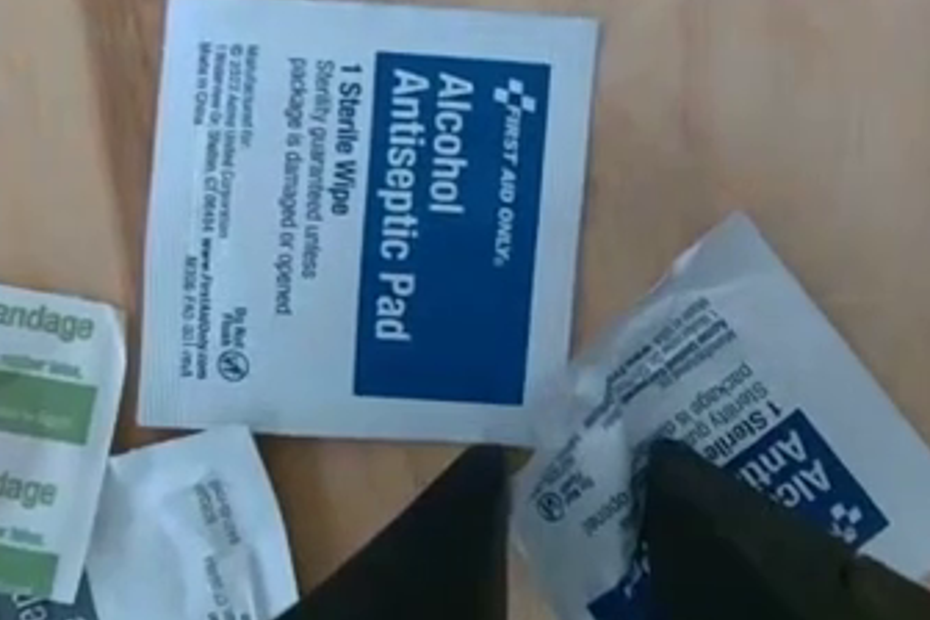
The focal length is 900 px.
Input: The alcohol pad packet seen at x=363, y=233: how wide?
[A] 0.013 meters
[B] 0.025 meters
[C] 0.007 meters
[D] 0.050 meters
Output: D
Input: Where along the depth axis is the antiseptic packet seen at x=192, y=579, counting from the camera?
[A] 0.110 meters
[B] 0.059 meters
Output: A
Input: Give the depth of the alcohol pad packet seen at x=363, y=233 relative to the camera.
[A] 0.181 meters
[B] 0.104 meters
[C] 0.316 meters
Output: B
